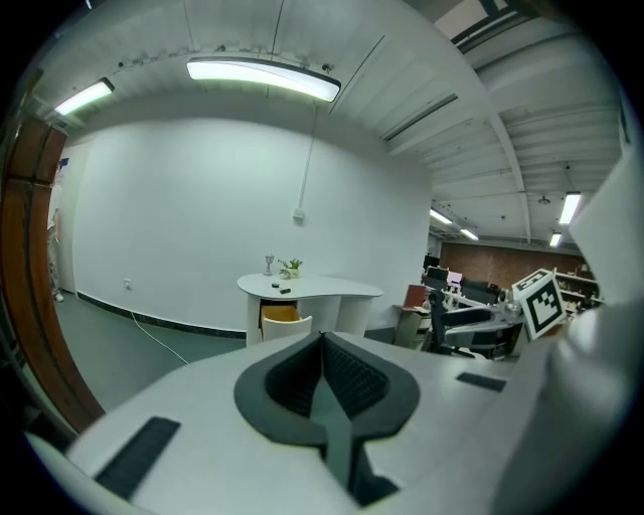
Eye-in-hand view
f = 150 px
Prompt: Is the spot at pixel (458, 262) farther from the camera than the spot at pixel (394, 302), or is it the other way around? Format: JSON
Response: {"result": "spot at pixel (458, 262)"}

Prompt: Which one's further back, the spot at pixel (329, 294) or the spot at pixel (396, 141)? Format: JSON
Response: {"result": "spot at pixel (396, 141)"}

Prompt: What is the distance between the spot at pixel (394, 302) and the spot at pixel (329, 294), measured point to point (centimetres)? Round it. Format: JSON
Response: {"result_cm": 142}

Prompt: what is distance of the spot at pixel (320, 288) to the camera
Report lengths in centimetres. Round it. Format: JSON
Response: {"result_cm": 115}

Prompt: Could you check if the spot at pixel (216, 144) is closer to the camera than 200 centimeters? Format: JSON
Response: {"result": true}

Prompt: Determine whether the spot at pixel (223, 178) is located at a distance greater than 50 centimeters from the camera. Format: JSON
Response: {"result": true}

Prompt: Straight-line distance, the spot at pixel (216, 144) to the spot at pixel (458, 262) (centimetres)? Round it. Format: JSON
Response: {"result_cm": 685}

